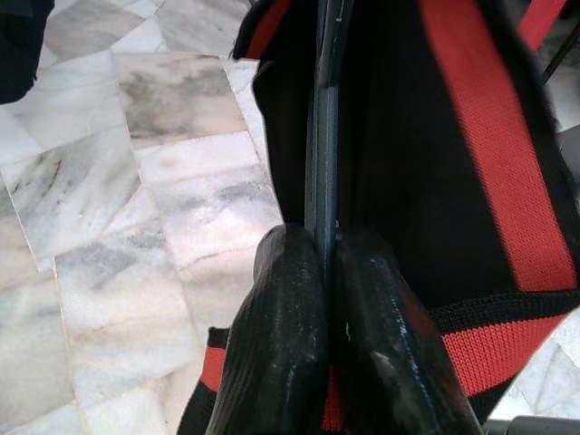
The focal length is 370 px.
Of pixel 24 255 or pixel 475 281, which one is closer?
pixel 475 281

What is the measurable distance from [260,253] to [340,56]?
0.05m

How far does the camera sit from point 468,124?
0.09m

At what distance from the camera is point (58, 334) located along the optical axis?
0.82 m

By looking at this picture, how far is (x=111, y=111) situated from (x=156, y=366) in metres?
0.72

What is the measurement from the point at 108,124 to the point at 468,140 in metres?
1.13

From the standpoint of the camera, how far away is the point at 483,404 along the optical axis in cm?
8.6

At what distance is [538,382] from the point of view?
0.74m

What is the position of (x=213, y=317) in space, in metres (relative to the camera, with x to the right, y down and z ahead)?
(-0.181, 0.231, 0.830)

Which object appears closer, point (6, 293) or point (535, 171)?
point (535, 171)

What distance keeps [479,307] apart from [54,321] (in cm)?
97.5

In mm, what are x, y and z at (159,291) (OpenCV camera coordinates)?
(-312, 176, 855)

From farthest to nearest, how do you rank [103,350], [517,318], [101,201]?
[101,201], [103,350], [517,318]

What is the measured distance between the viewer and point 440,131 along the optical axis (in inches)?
3.98

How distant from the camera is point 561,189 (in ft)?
0.29

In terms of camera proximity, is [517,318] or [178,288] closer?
[517,318]

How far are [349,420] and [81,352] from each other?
92.1cm

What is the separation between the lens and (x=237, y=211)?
93.6cm

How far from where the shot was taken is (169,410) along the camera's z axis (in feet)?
2.48

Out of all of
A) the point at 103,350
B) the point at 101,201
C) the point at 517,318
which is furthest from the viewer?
the point at 101,201

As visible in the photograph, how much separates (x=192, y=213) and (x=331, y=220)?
2.925 feet

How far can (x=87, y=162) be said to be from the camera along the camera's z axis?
0.99m

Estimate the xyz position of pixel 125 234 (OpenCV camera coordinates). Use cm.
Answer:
(-41.9, 4.5, 91.1)
